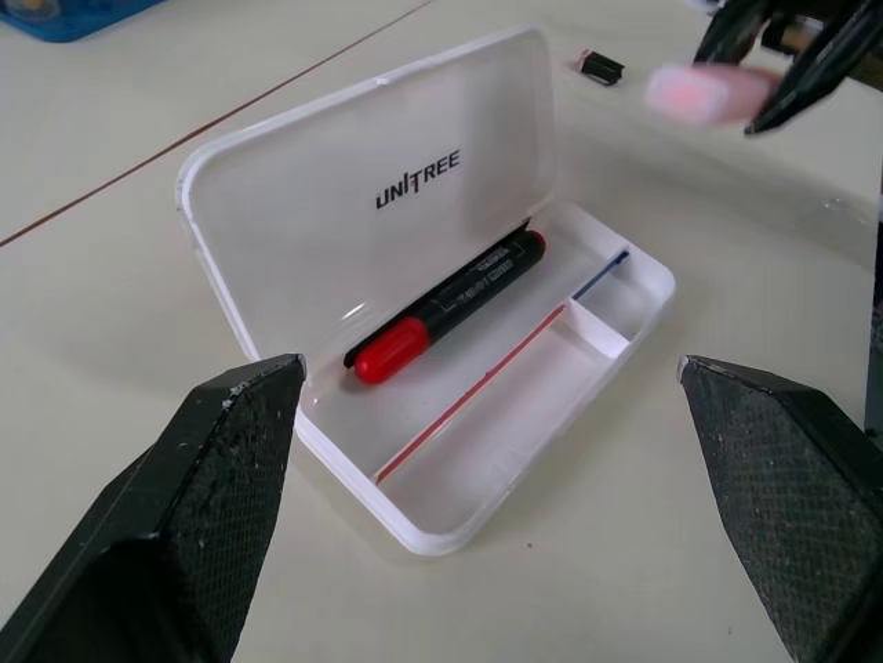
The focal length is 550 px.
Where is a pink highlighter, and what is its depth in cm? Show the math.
Position in the image: (700, 95)
Edges: (712, 65), (712, 125)
Apparent size = 125 − 65 = 60 px
Actual size ≈ 2.1 cm
Distance from the camera = focal length × actual size ÷ apparent size = 550 × 2.1 ÷ 60 = 19.2 cm
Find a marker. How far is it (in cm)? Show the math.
Position in the image: (464, 293)
Edges: (436, 289), (461, 321)
Apparent size = √((461 − 436)² + (321 − 289)²) = 41 px
Actual size ≈ 1.9 cm
Distance from the camera = focal length × actual size ÷ apparent size = 550 × 1.9 ÷ 41 = 25.5 cm
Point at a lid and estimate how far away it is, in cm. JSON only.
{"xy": [366, 220], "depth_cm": 21.9}
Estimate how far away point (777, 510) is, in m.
0.072
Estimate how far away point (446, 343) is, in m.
0.247
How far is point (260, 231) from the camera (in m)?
0.183
